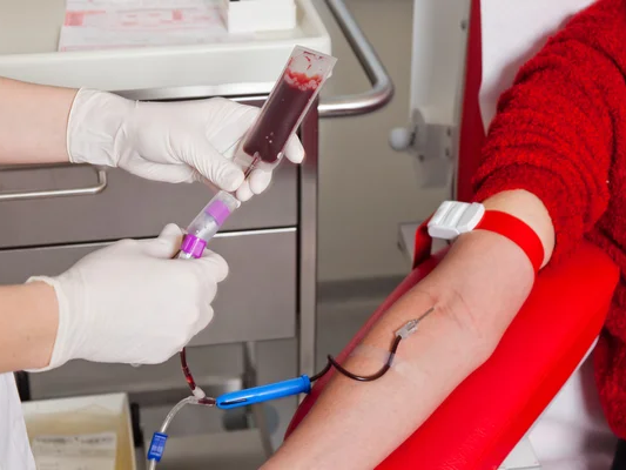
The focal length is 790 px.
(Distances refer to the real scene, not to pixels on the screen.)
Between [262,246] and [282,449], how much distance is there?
618 mm

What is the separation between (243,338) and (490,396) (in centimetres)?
71

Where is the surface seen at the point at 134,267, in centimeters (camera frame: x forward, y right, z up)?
(83, -19, -3)

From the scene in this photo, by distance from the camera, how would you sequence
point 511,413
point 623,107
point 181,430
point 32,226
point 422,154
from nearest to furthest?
point 511,413
point 623,107
point 32,226
point 422,154
point 181,430

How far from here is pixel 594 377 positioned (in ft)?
4.08

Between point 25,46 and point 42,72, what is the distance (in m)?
0.11

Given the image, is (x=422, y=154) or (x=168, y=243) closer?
(x=168, y=243)

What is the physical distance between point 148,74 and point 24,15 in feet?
1.04

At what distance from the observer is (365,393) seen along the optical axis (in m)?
0.83

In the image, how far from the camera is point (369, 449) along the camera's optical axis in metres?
0.79

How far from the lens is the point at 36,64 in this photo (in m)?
1.23

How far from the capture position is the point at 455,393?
0.85 meters

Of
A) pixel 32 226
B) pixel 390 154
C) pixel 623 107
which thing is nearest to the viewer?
pixel 623 107

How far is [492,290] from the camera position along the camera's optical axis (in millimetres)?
922

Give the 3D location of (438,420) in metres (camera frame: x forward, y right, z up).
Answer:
(0.82, 0.13, -0.19)

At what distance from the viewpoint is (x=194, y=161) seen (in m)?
0.97

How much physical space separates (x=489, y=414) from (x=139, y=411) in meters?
1.16

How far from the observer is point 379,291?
229cm

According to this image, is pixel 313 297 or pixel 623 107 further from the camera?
pixel 313 297

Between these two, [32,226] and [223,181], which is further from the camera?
[32,226]

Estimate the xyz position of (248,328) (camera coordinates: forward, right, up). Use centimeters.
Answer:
(146, -12, -17)

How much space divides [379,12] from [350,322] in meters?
1.11

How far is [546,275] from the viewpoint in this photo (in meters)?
0.99
